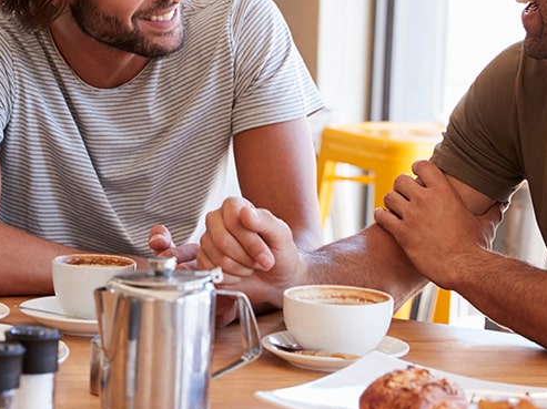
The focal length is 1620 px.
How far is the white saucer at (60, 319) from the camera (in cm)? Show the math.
Edge pixels: (26, 300), (97, 334)
Actual size ≈ 8.9 cm
Apparent size = √((97 - 26)² + (334 - 300)²) = 79 px
Distance = focal length · actual size / apparent size = 1620 · 8.9 / 79 = 182.5 cm
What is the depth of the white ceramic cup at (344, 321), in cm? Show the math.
Edge pixels: (282, 311), (390, 325)
Actual size ≈ 11.5 cm
Apparent size = √((390 - 282)² + (325 - 311)²) = 109 px
Distance = focal length · actual size / apparent size = 1620 · 11.5 / 109 = 170.9 cm
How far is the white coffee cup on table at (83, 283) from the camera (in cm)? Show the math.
Edge pixels: (51, 267), (136, 267)
Actual size ≈ 9.5 cm
Apparent size = 136 - 51 = 85 px
Distance = focal length · actual size / apparent size = 1620 · 9.5 / 85 = 181.1 cm
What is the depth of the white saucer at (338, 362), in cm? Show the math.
Edge pixels: (261, 343), (408, 351)
Actual size ≈ 15.6 cm
Apparent size = √((408 - 261)² + (351 - 343)²) = 147 px
Distance = focal length · actual size / apparent size = 1620 · 15.6 / 147 = 171.9 cm
